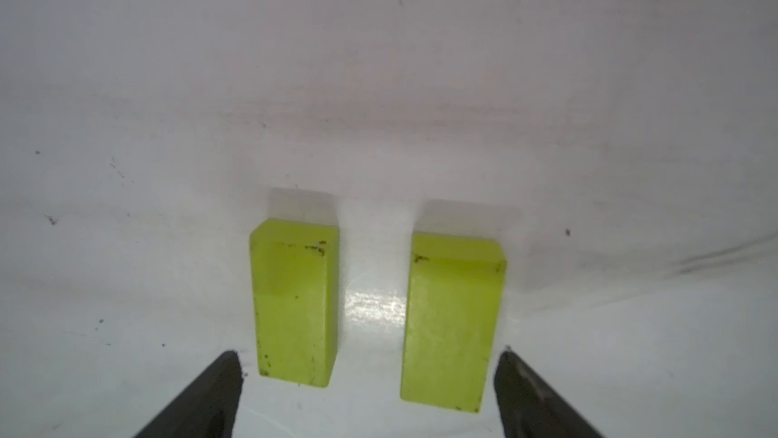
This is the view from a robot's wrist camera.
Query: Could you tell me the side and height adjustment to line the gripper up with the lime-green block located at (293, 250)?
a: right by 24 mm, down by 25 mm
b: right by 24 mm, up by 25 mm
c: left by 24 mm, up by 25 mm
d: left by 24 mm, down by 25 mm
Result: c
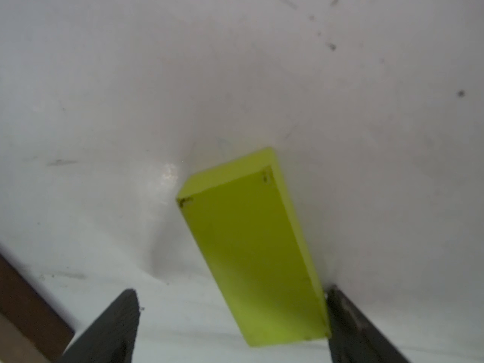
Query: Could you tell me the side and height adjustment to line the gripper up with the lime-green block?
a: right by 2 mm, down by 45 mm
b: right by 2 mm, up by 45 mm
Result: b
